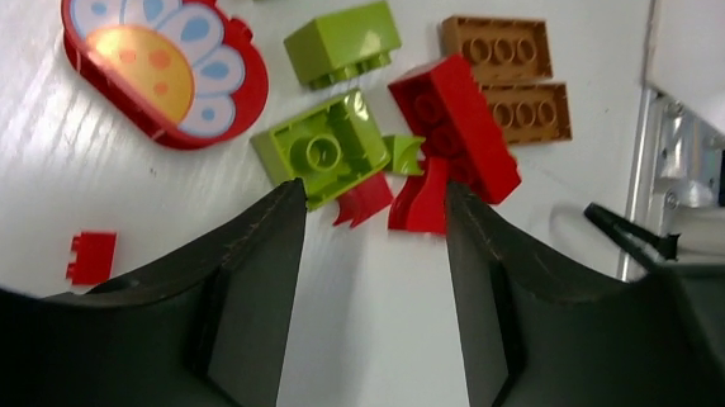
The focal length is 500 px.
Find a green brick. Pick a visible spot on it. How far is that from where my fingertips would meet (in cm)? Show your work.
Where the fingertips would meet: pixel (372, 193), depth ≈ 14.9 cm
Green brick: pixel (330, 146), depth ≈ 18.0 cm
Ahead = object depth - fingertip depth = 18.0 - 14.9 = 3.1 cm
Right of the fingertips ≈ -1.7 cm
Down from the fingertips ≈ -1.3 cm
Total distance = √(ahead² + right² + down²) = √(3.1² + (-1.7)² + (-1.3)²) = 3.8 cm
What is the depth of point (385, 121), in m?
0.217
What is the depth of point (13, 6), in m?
0.149
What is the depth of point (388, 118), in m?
0.218
